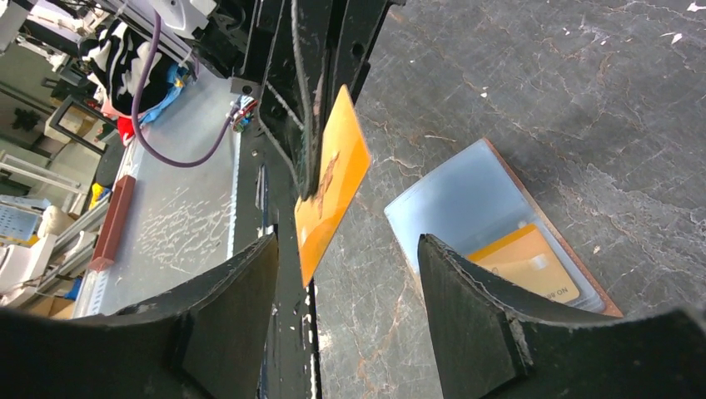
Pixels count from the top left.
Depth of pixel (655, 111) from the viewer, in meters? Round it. approximately 0.23 m
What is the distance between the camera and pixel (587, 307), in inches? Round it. approximately 8 in
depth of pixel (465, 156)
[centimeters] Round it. approximately 26 cm
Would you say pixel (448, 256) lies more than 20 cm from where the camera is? no
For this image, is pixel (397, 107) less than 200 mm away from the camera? no
